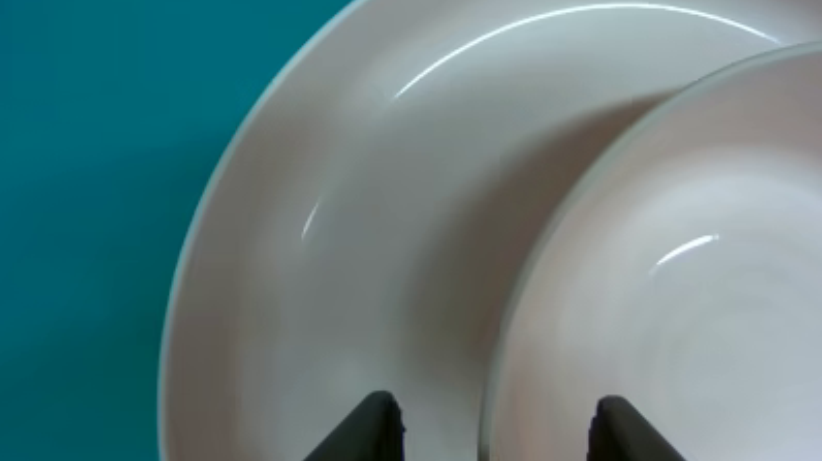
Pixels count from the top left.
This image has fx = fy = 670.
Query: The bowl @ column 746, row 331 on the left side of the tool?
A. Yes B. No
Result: B.
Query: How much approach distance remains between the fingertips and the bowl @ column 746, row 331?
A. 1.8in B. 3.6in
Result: A.
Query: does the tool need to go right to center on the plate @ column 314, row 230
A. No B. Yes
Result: A.
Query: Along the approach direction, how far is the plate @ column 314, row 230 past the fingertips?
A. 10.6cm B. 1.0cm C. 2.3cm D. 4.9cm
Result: D.
